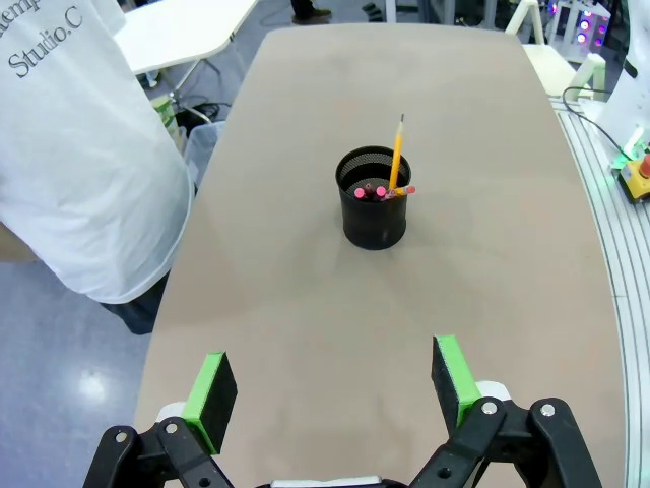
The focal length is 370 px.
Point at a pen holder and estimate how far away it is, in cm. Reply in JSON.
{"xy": [373, 223], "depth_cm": 40.9}
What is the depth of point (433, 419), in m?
0.35
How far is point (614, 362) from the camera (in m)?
0.34
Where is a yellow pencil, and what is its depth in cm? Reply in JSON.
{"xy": [396, 163], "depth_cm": 37.6}
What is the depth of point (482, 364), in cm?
37.2
